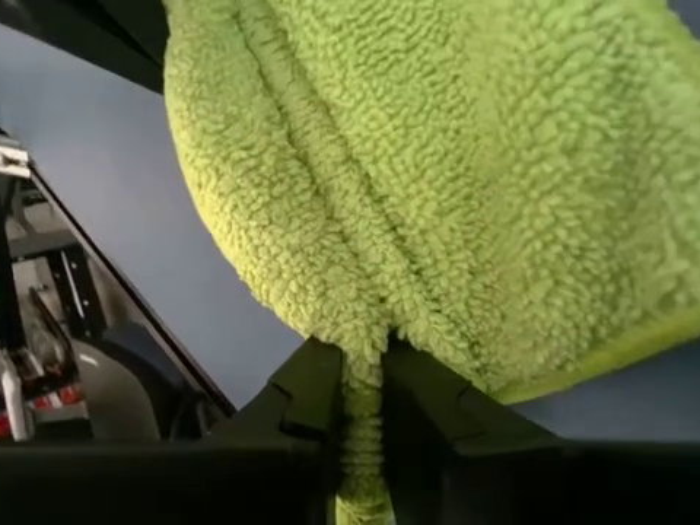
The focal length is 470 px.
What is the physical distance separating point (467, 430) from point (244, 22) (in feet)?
0.347

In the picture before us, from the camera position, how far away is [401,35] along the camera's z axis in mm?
104

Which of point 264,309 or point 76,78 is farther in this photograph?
point 76,78

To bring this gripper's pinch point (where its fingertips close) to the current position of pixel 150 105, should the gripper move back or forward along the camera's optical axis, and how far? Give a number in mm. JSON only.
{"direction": "forward", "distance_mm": 94}

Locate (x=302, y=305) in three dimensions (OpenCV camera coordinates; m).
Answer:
(-0.010, 0.009, 0.098)

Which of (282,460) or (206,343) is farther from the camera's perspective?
(206,343)

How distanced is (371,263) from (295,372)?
1.32 inches

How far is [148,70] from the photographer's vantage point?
12.4 centimetres

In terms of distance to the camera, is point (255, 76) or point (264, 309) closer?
point (255, 76)

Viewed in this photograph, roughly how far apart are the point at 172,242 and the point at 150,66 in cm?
10.7

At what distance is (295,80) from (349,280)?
0.167ft

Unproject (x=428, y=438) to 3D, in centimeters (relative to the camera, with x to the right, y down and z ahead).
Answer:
(1.1, 2.6, 7.0)

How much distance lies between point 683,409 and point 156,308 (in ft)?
0.737

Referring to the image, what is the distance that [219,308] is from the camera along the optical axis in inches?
7.88

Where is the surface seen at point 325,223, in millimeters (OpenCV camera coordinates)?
(-6, -9, 105)

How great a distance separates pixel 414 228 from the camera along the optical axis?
10.5 cm

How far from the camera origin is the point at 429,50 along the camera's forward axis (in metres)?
0.102

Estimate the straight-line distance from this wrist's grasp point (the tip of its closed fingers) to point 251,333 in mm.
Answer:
86

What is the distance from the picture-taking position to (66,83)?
0.268 m

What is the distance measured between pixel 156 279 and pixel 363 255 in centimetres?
17.0

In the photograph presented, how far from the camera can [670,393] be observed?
0.094 m

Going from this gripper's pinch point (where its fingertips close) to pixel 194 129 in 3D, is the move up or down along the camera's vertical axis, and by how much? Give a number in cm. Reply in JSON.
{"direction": "up", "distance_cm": 5.0}

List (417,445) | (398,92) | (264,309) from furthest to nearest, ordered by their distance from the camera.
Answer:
(264,309) > (398,92) > (417,445)

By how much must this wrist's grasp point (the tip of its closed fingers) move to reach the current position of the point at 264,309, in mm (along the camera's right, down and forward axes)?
(-33, -1, 68)

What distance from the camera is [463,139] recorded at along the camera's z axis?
10.1 cm

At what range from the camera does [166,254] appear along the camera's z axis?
22.4 cm

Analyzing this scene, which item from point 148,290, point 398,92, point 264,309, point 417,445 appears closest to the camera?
point 417,445
